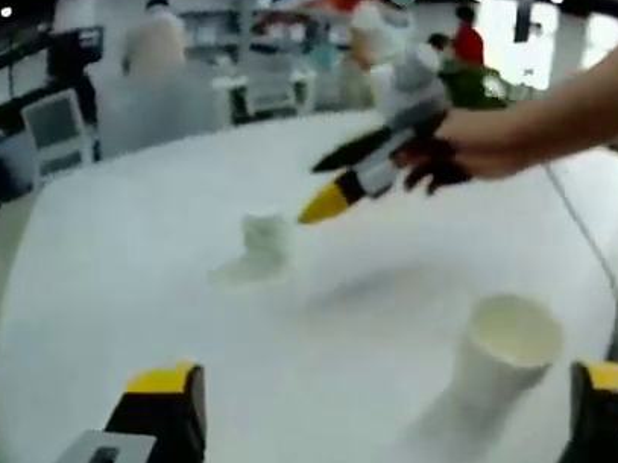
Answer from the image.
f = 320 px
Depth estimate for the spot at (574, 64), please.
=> ~127.3 inches.
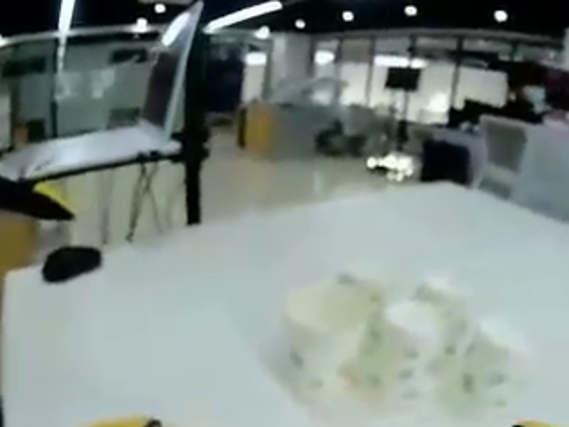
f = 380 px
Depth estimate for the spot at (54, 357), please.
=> ~12.7 inches.
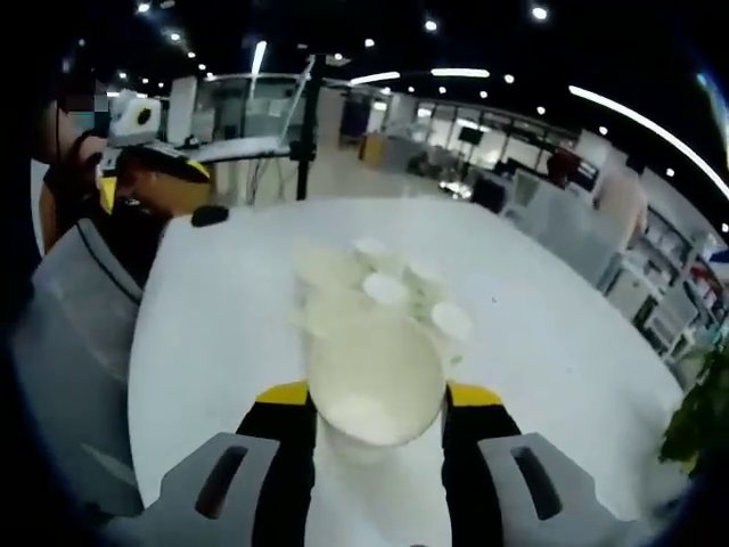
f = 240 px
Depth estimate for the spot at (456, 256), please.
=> ~21.3 inches.
